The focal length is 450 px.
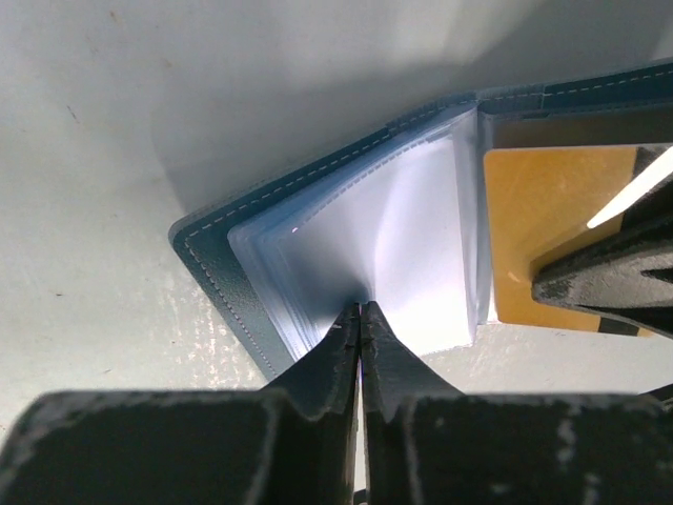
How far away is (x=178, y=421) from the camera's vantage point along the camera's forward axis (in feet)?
0.110

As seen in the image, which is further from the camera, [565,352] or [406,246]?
[565,352]

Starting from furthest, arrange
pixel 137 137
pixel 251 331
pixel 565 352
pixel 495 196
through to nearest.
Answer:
pixel 565 352 → pixel 251 331 → pixel 495 196 → pixel 137 137

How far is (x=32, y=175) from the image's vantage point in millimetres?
99

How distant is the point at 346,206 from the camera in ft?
0.393

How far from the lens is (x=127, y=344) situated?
0.137 m

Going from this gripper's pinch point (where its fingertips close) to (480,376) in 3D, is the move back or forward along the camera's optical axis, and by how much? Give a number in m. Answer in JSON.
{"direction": "forward", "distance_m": 0.077}

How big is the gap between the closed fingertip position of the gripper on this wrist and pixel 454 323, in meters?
0.041

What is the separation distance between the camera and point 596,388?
0.297m

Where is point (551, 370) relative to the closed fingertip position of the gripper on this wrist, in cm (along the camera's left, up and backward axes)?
(-11.7, -4.9, -10.4)

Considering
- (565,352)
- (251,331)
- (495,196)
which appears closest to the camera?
(495,196)

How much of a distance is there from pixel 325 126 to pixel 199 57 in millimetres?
33

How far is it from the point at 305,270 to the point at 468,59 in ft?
0.230

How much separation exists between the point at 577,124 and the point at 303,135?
69mm

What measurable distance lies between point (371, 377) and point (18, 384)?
0.110 m

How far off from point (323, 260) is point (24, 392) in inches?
3.79

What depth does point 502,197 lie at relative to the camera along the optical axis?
12.5 cm

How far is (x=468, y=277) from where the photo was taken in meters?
0.153

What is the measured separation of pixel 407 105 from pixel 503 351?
0.149m

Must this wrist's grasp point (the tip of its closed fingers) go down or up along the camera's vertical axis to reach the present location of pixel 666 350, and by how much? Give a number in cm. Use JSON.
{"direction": "down", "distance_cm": 4.8}

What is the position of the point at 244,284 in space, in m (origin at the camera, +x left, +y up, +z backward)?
(0.026, -0.009, -0.131)

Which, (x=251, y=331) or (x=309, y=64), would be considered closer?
(x=309, y=64)

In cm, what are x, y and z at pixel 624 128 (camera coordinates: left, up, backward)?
(-7.0, 3.0, -10.5)

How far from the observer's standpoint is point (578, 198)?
0.117 m

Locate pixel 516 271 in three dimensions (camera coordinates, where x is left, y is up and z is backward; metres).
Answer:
(-0.059, -0.006, -0.144)

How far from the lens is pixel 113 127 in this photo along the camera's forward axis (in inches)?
3.84

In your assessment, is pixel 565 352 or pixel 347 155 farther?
pixel 565 352
